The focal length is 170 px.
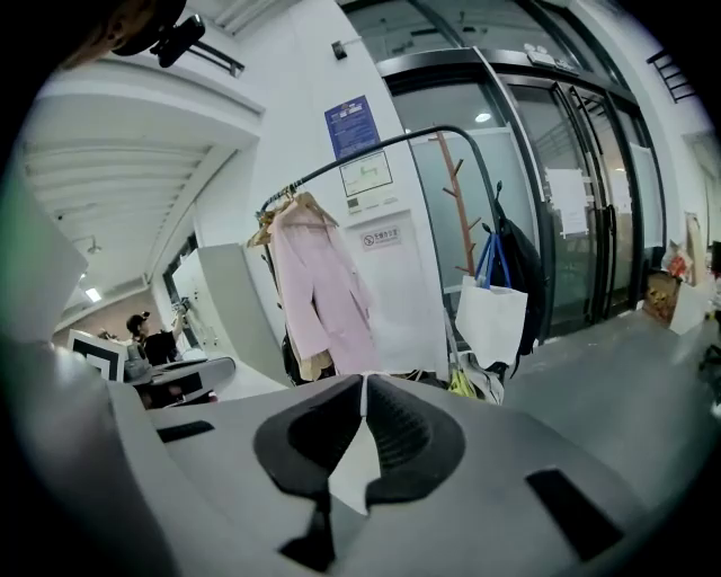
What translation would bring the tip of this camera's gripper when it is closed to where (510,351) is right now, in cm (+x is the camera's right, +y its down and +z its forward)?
(49.4, 15.0, 35.0)

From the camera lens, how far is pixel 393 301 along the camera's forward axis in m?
1.14

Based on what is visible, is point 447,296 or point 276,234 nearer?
point 276,234

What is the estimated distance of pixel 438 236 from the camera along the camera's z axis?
1.24m

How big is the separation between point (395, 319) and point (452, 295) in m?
0.57

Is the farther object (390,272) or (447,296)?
(447,296)

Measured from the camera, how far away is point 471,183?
1.05 metres

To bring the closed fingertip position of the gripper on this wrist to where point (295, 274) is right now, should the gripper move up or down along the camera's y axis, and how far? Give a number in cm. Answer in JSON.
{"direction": "up", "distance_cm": 10.9}

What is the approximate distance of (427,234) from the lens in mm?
940

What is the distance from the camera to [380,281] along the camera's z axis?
1.13 meters

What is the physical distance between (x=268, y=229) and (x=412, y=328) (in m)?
1.04

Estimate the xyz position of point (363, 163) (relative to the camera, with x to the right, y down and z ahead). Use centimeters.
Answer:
(-1.9, -76.8, 89.0)

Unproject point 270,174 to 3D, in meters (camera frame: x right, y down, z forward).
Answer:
(-0.739, -0.906, 1.066)

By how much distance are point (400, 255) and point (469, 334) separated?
61.4 cm

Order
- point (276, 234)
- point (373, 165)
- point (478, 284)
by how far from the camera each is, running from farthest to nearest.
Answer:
point (373, 165), point (478, 284), point (276, 234)

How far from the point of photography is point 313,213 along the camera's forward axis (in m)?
0.72

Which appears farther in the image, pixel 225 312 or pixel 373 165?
pixel 225 312

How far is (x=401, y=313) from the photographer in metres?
1.16

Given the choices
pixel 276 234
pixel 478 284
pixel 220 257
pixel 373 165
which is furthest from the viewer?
pixel 220 257

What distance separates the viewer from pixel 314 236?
27.47 inches

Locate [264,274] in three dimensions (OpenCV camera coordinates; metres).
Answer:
(-0.897, -0.146, 1.362)

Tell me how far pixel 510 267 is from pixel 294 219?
2.556ft

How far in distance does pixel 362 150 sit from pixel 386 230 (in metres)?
0.52

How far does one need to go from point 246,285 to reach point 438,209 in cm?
174.4

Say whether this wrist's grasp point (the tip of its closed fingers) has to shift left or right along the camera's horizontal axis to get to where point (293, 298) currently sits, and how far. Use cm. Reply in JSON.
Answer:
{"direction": "left", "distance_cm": 23.5}

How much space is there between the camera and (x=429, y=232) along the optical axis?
36.77 inches

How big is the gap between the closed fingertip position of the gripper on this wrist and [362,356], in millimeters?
771
